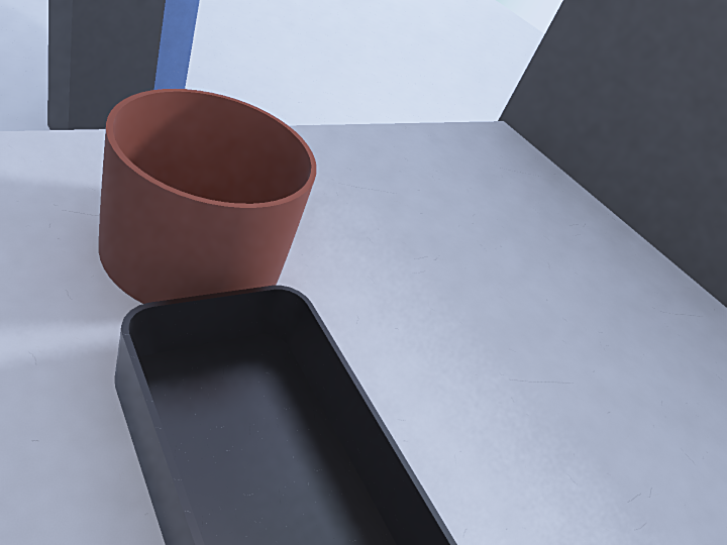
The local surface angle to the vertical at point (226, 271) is 0°.
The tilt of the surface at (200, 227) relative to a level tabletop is 90°.
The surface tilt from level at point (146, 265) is 89°.
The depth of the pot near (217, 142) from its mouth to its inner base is 122 millimetres.
